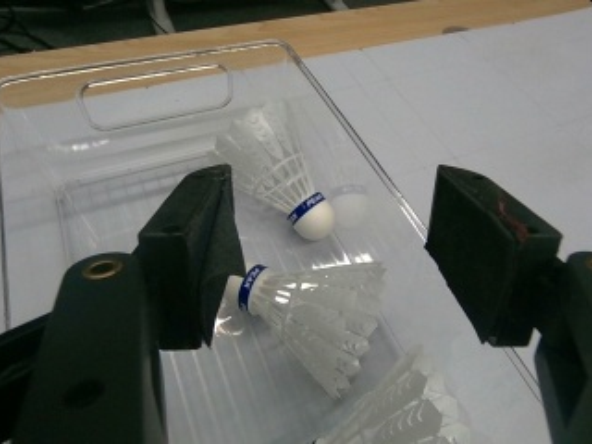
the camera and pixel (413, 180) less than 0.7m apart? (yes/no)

Yes.

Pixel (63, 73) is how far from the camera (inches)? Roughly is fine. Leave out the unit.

8

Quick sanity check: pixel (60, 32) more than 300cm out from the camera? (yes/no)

No.

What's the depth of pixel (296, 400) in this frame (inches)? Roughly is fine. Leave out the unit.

8

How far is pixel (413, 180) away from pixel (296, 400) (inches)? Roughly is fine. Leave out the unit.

7

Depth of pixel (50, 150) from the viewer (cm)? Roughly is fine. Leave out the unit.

28

